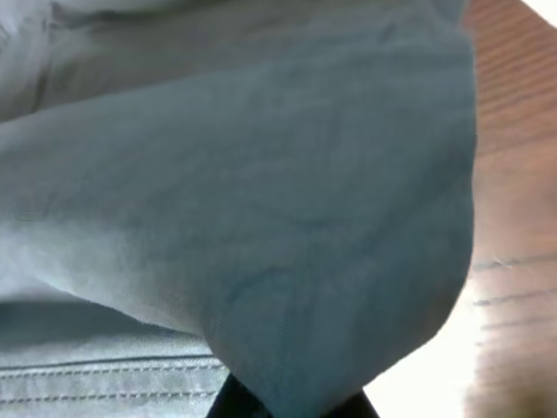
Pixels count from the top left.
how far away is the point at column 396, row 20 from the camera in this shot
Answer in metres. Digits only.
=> 0.239
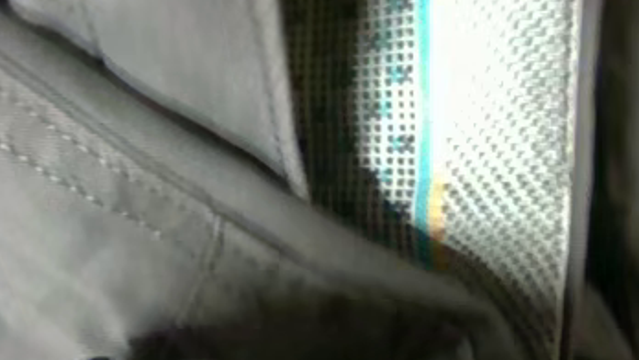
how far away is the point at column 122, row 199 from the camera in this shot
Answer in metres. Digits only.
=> 0.087
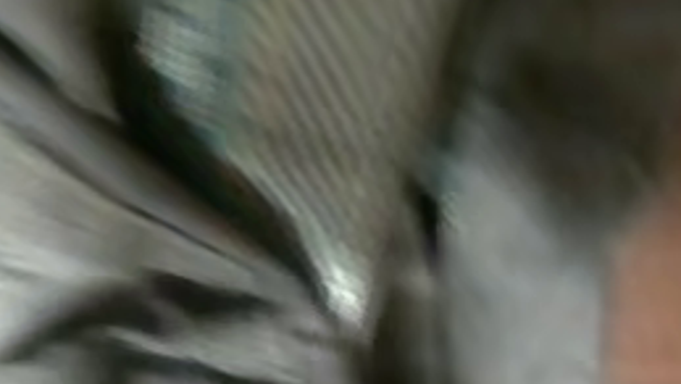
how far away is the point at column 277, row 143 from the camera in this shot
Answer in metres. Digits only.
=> 0.117
